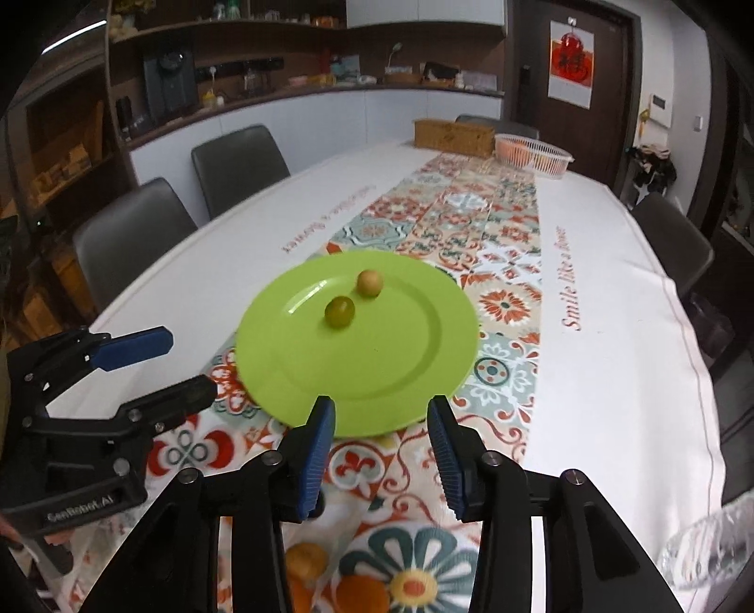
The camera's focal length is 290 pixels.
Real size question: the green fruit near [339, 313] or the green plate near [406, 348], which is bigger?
green plate
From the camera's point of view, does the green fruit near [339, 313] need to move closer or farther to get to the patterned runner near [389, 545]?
closer
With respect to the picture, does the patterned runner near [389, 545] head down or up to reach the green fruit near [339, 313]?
up
